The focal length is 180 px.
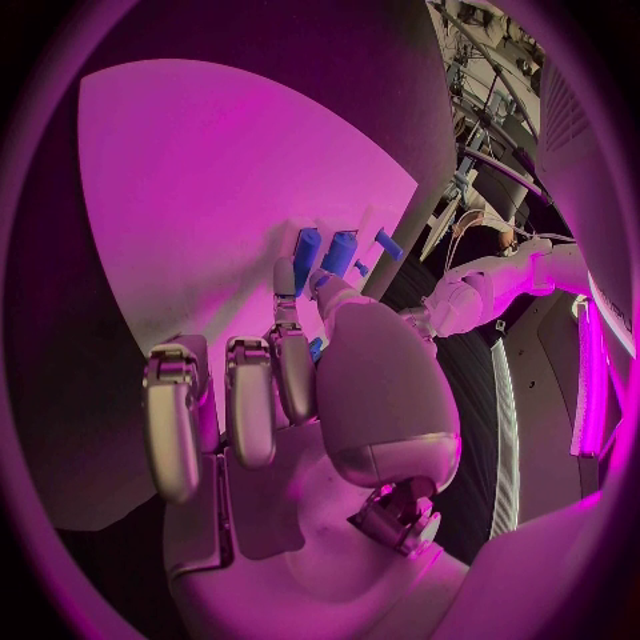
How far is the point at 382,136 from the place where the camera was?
0.128 metres

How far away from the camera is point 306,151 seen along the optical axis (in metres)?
0.094

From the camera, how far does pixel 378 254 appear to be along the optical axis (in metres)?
0.308

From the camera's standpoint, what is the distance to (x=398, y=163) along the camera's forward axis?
176 millimetres

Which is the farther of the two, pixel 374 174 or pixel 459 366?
pixel 459 366

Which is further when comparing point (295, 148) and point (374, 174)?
point (374, 174)

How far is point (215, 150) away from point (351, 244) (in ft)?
0.385

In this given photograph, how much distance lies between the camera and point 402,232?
37.2 cm

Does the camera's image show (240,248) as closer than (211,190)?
No

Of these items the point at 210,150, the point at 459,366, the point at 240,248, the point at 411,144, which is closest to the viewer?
the point at 210,150

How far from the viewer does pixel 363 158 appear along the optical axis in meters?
0.131

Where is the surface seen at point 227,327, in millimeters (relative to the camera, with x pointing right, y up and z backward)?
(-74, -6, -141)

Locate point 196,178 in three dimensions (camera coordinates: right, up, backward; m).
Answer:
(-0.054, 0.052, -0.062)

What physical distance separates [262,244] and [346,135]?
9.1 centimetres

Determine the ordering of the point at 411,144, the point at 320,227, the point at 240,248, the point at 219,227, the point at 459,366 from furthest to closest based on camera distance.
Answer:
the point at 459,366 > the point at 411,144 > the point at 320,227 > the point at 240,248 > the point at 219,227

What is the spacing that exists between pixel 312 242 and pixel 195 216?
73 millimetres

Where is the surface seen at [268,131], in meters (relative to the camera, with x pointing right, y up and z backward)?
(-0.024, 0.078, -0.072)

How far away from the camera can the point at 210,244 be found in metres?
0.089

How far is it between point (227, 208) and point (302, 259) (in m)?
0.057

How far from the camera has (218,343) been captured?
0.470 feet

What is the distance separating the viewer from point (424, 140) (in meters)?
0.182

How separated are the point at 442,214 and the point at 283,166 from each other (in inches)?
67.45

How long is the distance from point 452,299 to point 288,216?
1.139 feet
